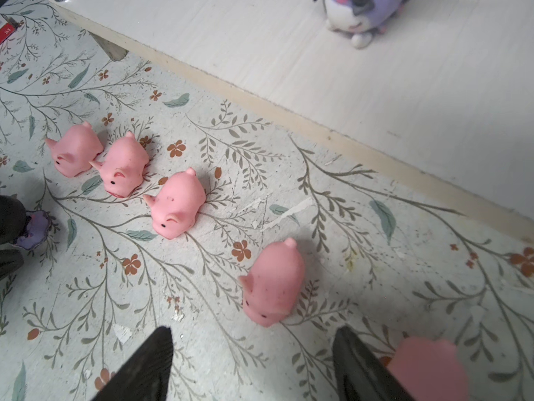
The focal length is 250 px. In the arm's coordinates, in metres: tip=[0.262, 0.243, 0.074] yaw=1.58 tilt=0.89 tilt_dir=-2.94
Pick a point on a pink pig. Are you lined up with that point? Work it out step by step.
Pink pig: pixel (78, 146)
Where the gripper would land if lowered straight down: (275, 329)
Gap right in the image ≈ -0.163 m
Gap up in the image ≈ 0.136 m
Image right, in the arm's axes = (cos(yaw), sin(yaw)) = (cos(1.58), sin(1.58)) = (-0.009, 1.000)
Image up, in the arm's axes = (-sin(yaw), cos(yaw)) = (-1.000, -0.009)
Move = gap right × image right + gap up × image up = -0.163 × (-0.009, 1.000) + 0.136 × (-1.000, -0.009) = (-0.135, -0.164) m
Target = tip + move = (0.262, 0.243) + (-0.135, -0.164) = (0.127, 0.079) m
Length of the move = √((-0.135)² + (-0.164)²) = 0.212 m
Lined up (within 0.02 m)? 0.212 ≥ 0.02, so no
